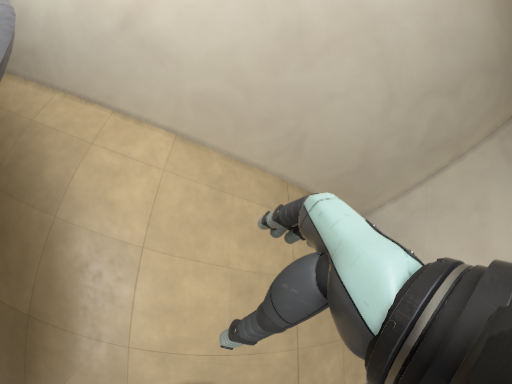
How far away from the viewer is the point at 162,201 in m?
1.043

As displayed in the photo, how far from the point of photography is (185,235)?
3.378ft

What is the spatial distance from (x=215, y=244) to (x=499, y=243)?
2.061 meters

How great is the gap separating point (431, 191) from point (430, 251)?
548 mm

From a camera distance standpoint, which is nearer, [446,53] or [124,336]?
[124,336]

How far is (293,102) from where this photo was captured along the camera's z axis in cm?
112.2

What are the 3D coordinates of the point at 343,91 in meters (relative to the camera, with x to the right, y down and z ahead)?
(0.475, -0.546, 1.041)

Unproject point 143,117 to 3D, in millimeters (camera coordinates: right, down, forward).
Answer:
(-689, -457, 1171)

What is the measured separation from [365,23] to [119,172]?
4.596 ft

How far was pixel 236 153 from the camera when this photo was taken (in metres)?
1.455

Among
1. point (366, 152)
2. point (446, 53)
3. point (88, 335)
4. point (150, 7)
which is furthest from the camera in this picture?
point (366, 152)

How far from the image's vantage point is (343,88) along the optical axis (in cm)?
102.6

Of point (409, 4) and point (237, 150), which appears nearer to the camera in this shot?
point (409, 4)

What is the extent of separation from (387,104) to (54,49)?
6.521ft

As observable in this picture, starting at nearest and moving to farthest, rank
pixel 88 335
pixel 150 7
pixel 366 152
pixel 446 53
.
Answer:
pixel 88 335, pixel 150 7, pixel 446 53, pixel 366 152

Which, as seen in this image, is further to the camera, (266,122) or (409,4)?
(266,122)

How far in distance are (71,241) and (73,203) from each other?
0.180m

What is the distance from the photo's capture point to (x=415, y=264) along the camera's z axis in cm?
6.5

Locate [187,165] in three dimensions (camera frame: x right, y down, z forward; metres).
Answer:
(-0.403, -0.156, 1.242)

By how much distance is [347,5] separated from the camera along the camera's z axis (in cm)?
65.3

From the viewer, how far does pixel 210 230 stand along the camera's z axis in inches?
44.29

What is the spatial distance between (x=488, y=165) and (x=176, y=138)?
96.98 inches

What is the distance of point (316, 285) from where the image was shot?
0.288 feet
